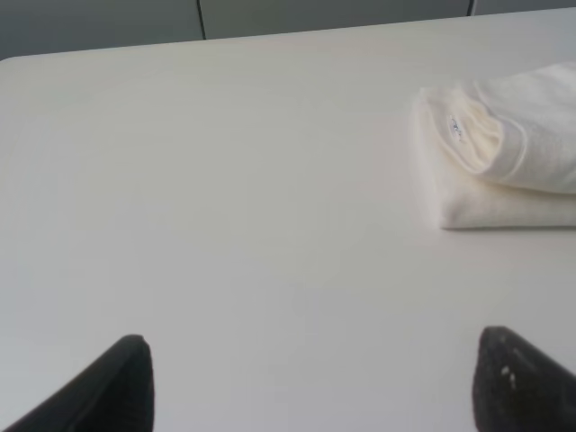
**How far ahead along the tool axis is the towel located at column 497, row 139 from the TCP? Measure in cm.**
31.7 centimetres.

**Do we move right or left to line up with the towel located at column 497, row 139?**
Right.

